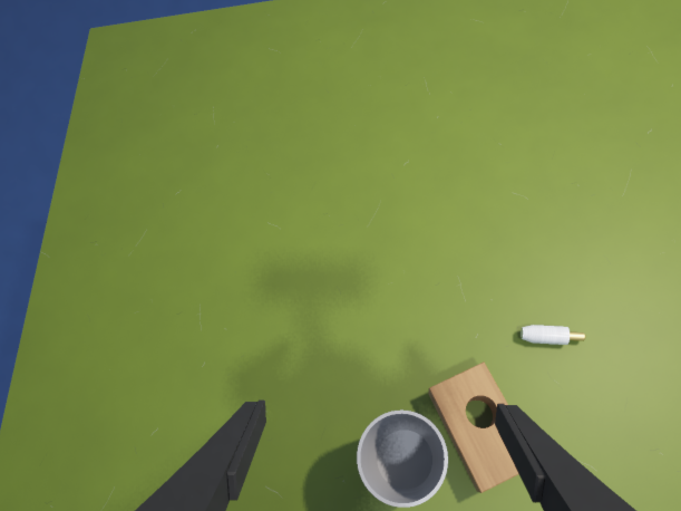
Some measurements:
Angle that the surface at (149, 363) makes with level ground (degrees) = 0
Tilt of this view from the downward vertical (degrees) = 28
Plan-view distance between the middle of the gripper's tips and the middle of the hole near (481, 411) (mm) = 52
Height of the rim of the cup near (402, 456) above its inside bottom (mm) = 49
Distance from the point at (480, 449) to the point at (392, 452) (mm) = 52
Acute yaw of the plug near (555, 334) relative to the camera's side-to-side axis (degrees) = 7
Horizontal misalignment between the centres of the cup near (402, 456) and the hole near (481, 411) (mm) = 53
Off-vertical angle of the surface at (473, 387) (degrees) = 90
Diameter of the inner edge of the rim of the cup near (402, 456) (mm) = 42
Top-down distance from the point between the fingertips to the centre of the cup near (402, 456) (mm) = 12
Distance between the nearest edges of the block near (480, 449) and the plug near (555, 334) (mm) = 33
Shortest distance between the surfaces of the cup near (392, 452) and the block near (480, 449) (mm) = 11
